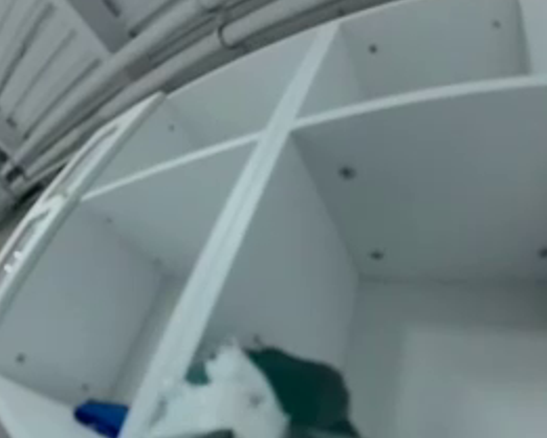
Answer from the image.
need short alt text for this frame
White cabinet compartments seen from below

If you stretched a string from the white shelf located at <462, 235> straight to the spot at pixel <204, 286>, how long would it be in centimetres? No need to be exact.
26 centimeters.

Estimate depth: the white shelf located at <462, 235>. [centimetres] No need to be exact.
30 centimeters.

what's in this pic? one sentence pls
An upward, tilted view of a white cabinet with mostly empty open compartments, some white, green and blue items at the bottom, and pipes along the ceiling.

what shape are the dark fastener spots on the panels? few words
Small and round

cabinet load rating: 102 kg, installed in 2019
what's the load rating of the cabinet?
The cabinet's load rating is 102 kg.

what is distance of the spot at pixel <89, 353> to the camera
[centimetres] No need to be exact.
46 centimeters.

